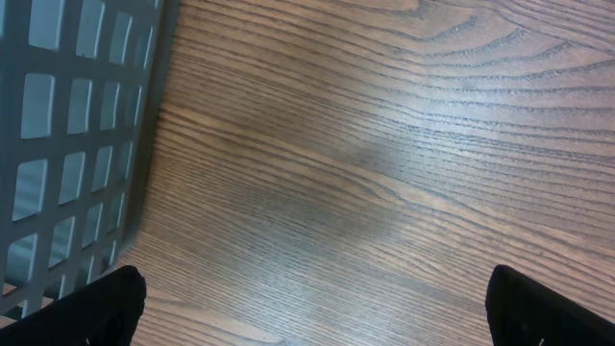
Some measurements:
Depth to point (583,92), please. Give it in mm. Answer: 208 mm, roughly.
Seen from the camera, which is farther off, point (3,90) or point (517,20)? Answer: Point (517,20), by depth.
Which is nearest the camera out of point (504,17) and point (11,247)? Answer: That's point (11,247).
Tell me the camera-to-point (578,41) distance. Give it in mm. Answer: Looks like 203 mm.
